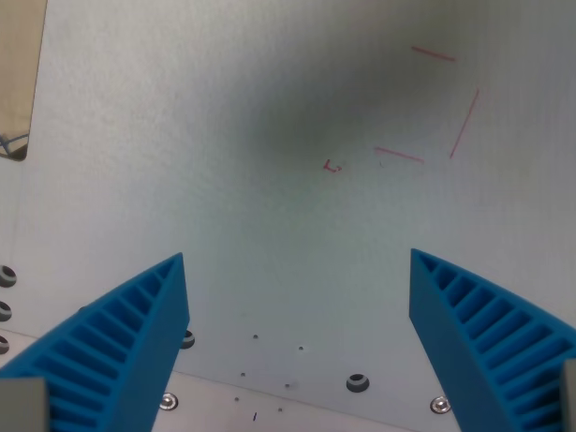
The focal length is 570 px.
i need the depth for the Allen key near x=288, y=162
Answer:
This photo doesn't show any Allen key.
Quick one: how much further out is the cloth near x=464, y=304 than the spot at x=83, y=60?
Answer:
This photo doesn't show any cloth.
At which pixel can you see the metal plate, and how far away, in mm?
Answer:
x=299, y=407, 460 mm
